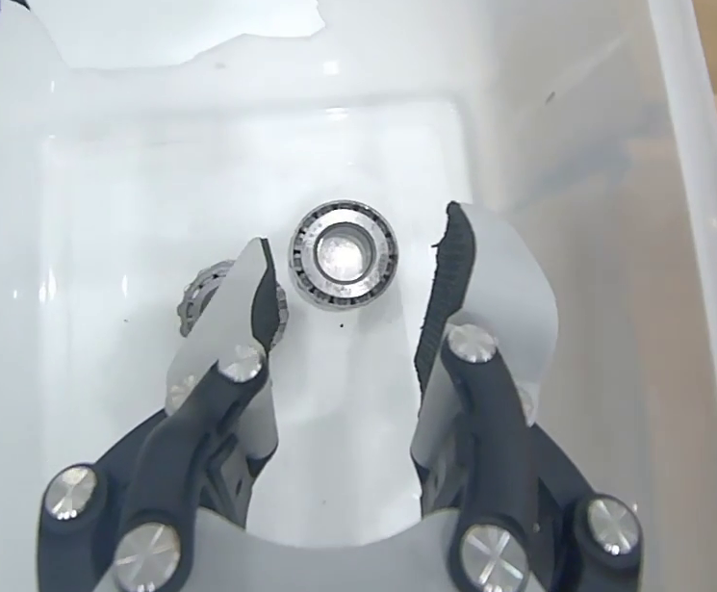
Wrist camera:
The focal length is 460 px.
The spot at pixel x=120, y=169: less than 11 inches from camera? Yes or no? Yes
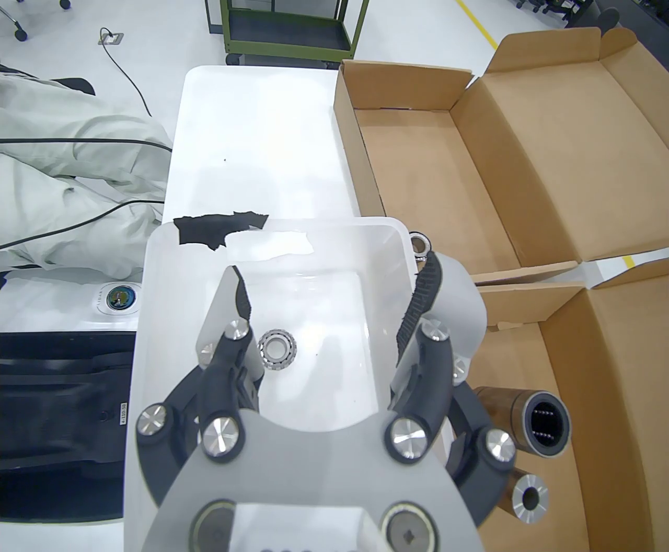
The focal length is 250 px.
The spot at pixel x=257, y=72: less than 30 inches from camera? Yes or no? Yes
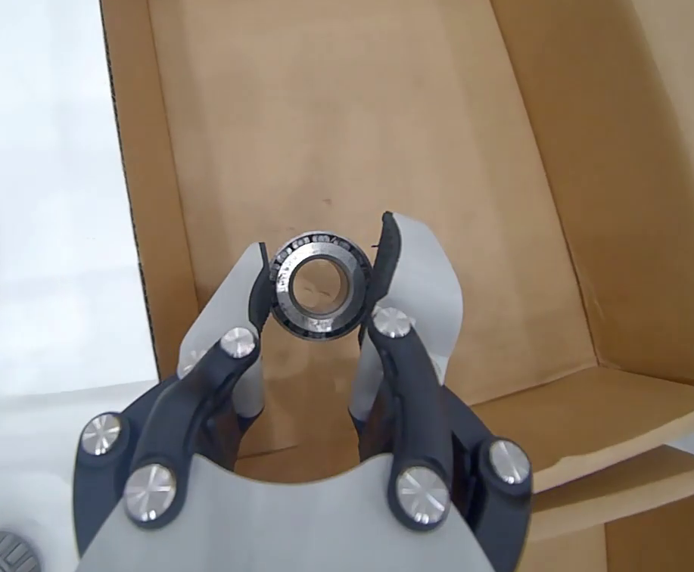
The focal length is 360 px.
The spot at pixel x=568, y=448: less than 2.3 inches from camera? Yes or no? No
